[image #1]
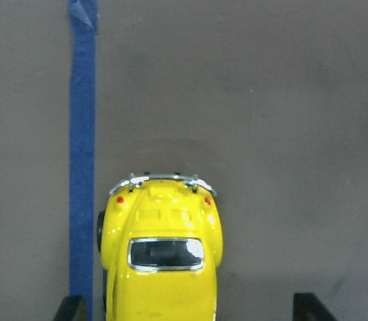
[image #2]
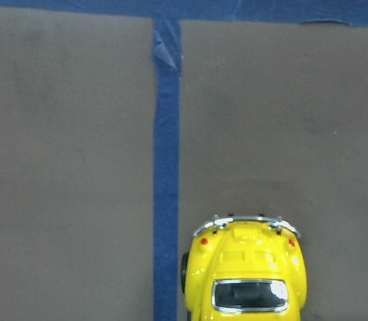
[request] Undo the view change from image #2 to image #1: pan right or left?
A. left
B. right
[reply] A
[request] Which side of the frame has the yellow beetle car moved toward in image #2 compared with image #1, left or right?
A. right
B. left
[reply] A
